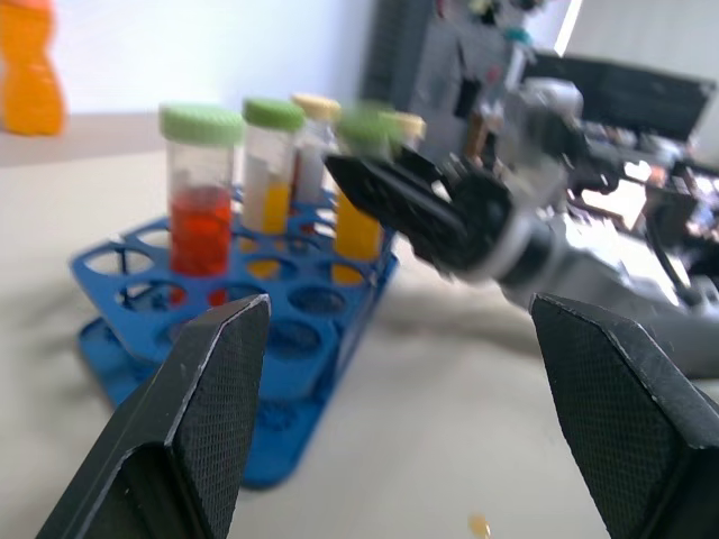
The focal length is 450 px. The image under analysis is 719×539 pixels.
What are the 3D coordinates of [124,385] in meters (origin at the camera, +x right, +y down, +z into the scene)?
(-0.103, 0.051, 0.193)

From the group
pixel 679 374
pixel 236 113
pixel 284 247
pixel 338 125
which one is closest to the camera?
pixel 679 374

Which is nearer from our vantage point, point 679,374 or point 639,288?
point 679,374

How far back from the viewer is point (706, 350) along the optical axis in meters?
0.250

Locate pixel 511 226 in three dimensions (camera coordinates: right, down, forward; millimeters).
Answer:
(84, -24, 244)

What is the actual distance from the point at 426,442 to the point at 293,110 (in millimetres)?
185

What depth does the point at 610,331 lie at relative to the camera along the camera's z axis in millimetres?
73

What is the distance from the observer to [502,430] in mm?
220

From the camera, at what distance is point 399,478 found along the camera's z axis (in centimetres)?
18.3

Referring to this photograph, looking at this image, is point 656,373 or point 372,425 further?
point 372,425

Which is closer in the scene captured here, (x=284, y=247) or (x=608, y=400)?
(x=608, y=400)

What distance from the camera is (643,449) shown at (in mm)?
63

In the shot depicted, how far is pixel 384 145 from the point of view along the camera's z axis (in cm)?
23.4

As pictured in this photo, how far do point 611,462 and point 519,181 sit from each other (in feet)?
0.649

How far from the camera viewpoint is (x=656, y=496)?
6.1 centimetres

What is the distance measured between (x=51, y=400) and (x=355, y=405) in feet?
0.434

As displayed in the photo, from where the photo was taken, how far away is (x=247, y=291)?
0.214m

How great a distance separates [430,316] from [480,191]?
0.100m

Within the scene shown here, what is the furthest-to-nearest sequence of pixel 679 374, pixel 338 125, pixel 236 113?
pixel 338 125 → pixel 236 113 → pixel 679 374

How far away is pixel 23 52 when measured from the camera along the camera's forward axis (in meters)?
0.477

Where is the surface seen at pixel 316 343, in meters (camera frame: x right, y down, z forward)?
(-0.018, 0.032, 0.191)

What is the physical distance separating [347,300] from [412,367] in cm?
6.5

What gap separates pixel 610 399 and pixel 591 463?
0.014 metres
